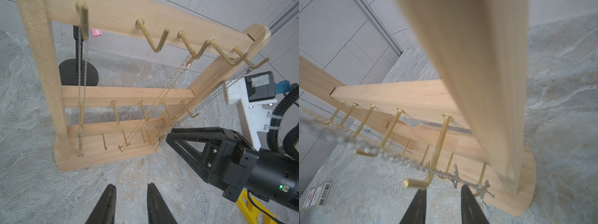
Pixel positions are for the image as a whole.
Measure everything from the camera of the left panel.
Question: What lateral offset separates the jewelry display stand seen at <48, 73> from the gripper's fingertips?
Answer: Left 62 mm.

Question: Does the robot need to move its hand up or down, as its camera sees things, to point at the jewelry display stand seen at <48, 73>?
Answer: Up.

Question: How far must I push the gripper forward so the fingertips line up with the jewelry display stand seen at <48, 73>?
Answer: 36 mm.

